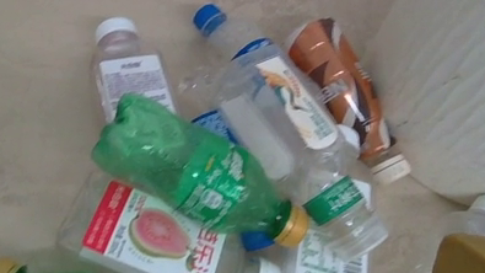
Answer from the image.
Query: If a divider were set up midway between the green bottle at [204, 175] and the white-capped bottle at [127, 67], which compartment would the white-capped bottle at [127, 67] end up in, from the camera's view: right or left?
Result: Left
Query: To make the red label at [116, 196]'s bounding box enclose the green bottle at [204, 175] as well, do you extend it on the right or left side?
Result: Right
Query: If the gripper moved sideways into the white-capped bottle at [127, 67], which side of the gripper, left or right, would lead into the contact, as the camera sees it?
Result: Left
Query: If you push the red label at [116, 196] sideways from its left side, as seen from the camera, does it move away from the gripper or toward the gripper?
Result: Toward the gripper
Query: In top-left-origin pixel coordinates, is the y of the watermelon label at [135, 230] minus the y of the green bottle at [204, 175] negative or positive?
Result: Positive
